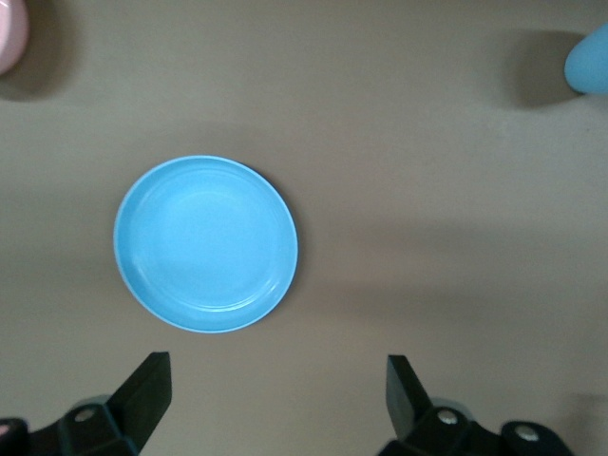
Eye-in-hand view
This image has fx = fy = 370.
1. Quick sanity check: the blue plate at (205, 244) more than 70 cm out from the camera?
No
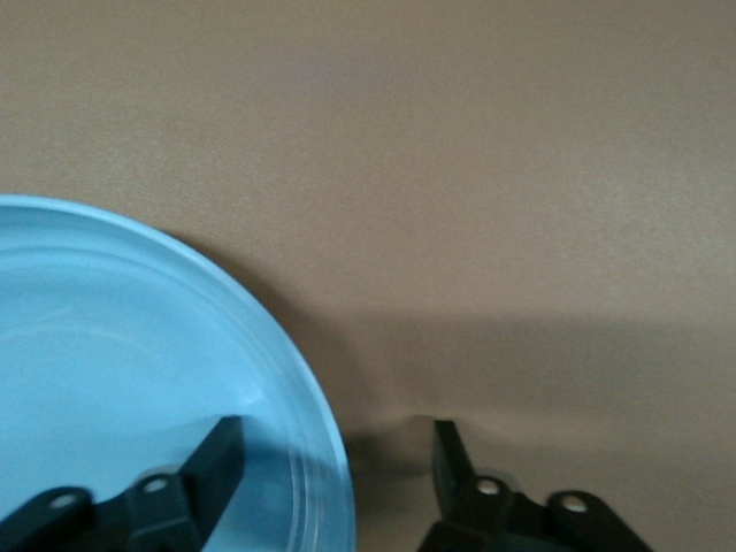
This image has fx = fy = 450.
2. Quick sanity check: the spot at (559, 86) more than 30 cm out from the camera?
No
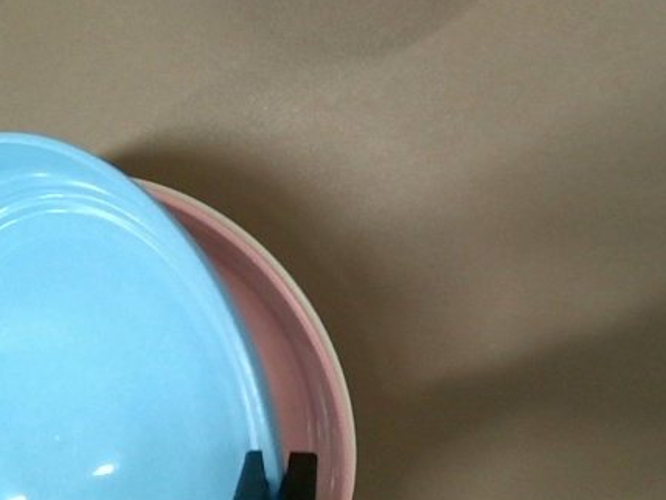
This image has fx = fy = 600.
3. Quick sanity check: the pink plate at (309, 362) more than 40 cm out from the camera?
No
